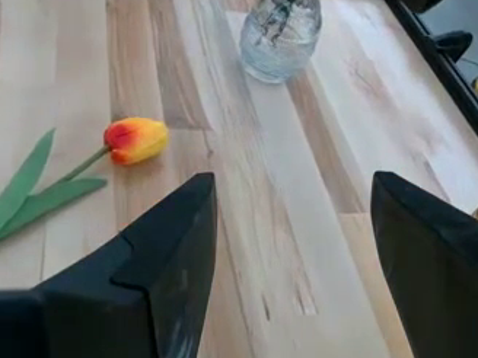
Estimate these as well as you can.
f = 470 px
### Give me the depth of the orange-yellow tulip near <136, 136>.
34.6 centimetres

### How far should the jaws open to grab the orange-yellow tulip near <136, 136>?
3.2 centimetres

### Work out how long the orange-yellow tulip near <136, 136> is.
4.5 centimetres

